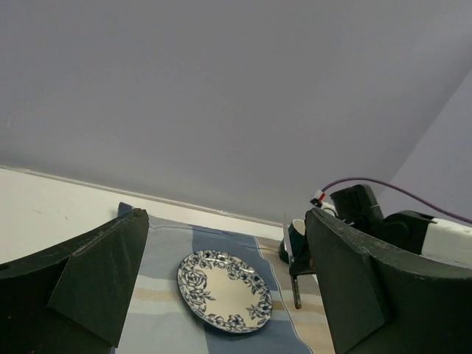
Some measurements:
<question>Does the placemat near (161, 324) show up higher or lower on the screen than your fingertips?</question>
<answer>Lower.</answer>
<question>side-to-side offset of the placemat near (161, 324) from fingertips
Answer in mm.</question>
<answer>Left 125 millimetres.</answer>
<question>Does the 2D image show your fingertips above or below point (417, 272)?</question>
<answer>Above.</answer>
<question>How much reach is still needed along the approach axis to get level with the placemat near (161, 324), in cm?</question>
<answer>3.6 centimetres.</answer>
